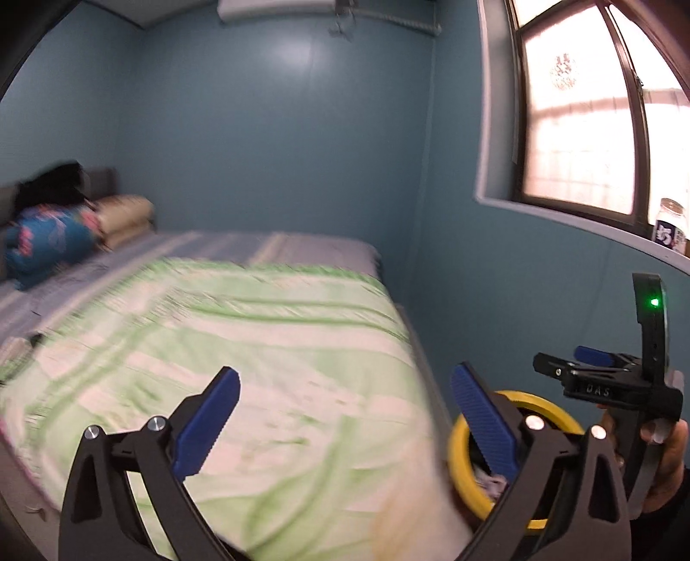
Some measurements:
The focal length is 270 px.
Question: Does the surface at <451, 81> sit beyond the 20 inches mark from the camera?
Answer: Yes.

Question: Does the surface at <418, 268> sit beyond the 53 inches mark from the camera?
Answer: Yes.

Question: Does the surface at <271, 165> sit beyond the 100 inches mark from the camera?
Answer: No.

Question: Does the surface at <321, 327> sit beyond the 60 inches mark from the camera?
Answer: No.

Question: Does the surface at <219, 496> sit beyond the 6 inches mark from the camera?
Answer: Yes.

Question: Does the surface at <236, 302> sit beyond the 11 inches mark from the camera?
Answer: Yes.

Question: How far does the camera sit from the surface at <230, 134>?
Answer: 59.8 inches.

